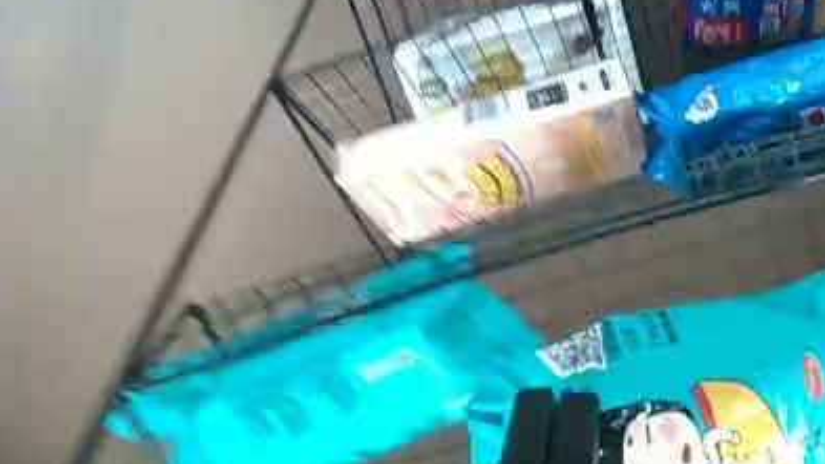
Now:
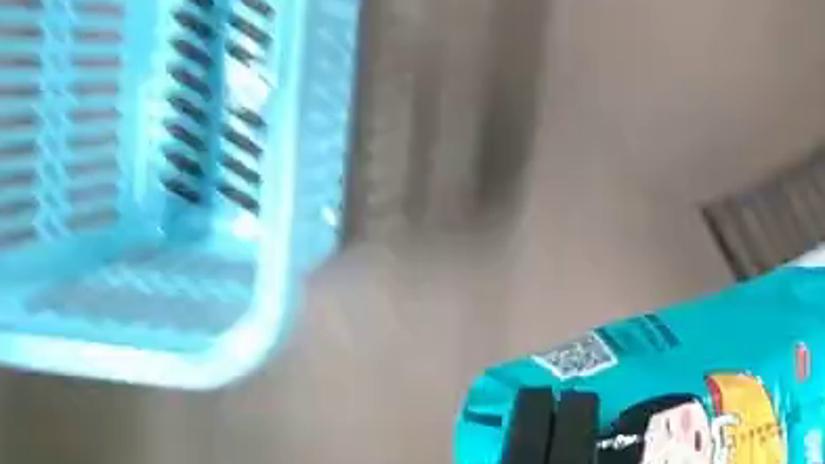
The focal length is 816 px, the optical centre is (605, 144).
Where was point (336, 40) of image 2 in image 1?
out of view
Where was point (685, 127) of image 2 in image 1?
out of view
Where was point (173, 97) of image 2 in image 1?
out of view
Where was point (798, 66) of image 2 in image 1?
out of view
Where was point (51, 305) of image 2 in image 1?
out of view
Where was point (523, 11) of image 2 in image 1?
out of view
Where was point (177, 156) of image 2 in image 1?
out of view
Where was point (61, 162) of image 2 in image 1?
out of view
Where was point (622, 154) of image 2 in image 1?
out of view
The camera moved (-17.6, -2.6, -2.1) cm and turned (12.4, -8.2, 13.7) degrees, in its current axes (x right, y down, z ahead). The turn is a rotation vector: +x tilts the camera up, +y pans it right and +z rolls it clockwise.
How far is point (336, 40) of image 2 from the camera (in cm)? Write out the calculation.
Match in image 1: out of view, so can't triangulate
Depth by eye ~ 58.3 cm
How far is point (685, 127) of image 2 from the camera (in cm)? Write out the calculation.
Match in image 1: out of view, so can't triangulate
Depth by eye ~ 60.8 cm
